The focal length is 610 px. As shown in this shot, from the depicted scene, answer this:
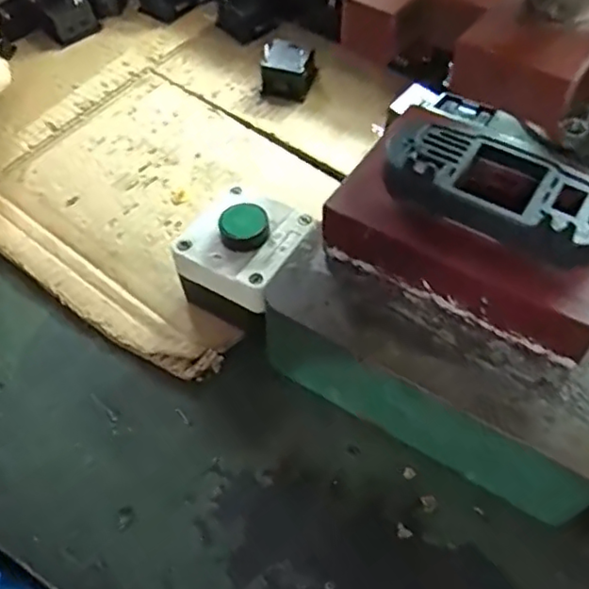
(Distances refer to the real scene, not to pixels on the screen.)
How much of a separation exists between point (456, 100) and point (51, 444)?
1.156ft

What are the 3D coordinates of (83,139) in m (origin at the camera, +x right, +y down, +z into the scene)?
(-0.163, -0.119, 0.477)

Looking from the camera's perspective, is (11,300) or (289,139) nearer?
(11,300)

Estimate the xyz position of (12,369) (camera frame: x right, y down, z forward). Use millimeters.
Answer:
(-175, 47, 375)

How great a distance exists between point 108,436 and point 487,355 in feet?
0.708

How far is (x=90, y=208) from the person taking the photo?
44.0 centimetres

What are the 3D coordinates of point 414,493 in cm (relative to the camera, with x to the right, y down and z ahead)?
(6.6, 10.9, 32.9)

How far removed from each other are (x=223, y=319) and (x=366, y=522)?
0.501 ft

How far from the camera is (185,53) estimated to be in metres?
0.534

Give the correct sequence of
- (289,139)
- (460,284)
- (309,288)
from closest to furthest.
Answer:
(460,284) < (309,288) < (289,139)

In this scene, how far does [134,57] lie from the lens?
530 millimetres

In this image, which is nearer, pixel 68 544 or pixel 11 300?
pixel 68 544

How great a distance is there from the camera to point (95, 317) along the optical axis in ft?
1.279

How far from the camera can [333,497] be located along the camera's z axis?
1.080 feet

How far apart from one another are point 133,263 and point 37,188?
10.5 centimetres

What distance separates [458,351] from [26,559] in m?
0.245

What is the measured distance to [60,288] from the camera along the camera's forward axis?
401 millimetres

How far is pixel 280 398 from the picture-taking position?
1.188ft

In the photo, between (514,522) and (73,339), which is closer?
(514,522)

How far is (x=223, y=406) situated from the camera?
14.21 inches

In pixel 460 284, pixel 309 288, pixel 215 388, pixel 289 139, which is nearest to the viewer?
pixel 460 284

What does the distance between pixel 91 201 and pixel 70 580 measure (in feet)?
0.846

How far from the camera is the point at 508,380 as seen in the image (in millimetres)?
295
